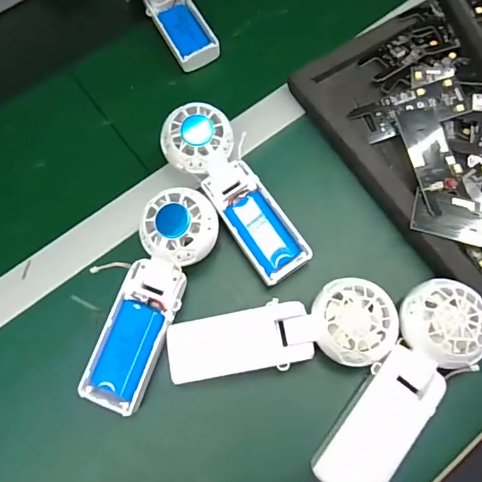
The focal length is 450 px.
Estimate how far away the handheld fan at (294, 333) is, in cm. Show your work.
Opposite edges: (166, 340), (398, 317)
Real size ≈ 18.1 cm
Size in pixels = √((398 − 166)² + (340 − 317)²) = 233 px
Distance = focal length × real size / size in pixels = 450 × 18.1 / 233 = 35.0 cm
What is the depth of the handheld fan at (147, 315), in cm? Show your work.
Opposite edges: (186, 187), (86, 399)
Real size ≈ 18.7 cm
Size in pixels = √((186 − 86)² + (399 − 187)²) = 234 px
Distance = focal length × real size / size in pixels = 450 × 18.7 / 234 = 36.0 cm
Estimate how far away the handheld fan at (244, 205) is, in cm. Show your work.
Opposite edges: (175, 109), (300, 267)
Real size ≈ 17.5 cm
Size in pixels = √((300 − 175)² + (267 − 109)²) = 201 px
Distance = focal length × real size / size in pixels = 450 × 17.5 / 201 = 39.2 cm
